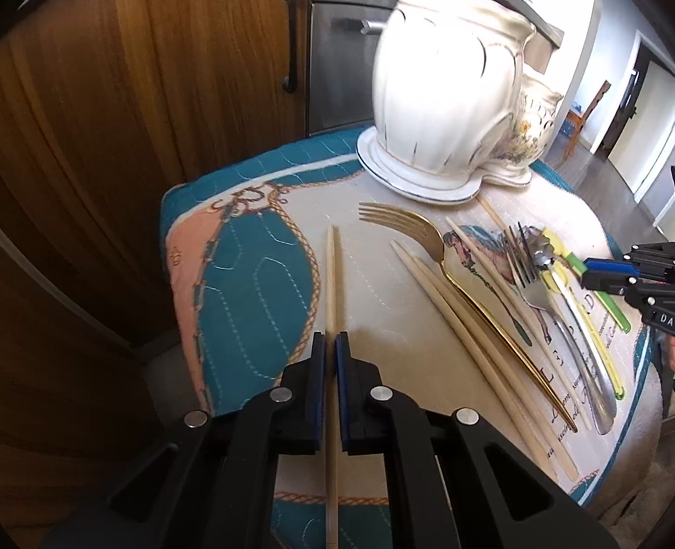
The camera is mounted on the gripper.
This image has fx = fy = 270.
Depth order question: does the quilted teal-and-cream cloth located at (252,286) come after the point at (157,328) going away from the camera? no
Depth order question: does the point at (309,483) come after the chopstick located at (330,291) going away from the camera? no
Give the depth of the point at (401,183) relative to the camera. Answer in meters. 0.170 m
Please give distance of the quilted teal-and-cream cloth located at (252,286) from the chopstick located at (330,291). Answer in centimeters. 4.2 cm
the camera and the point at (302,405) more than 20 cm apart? no
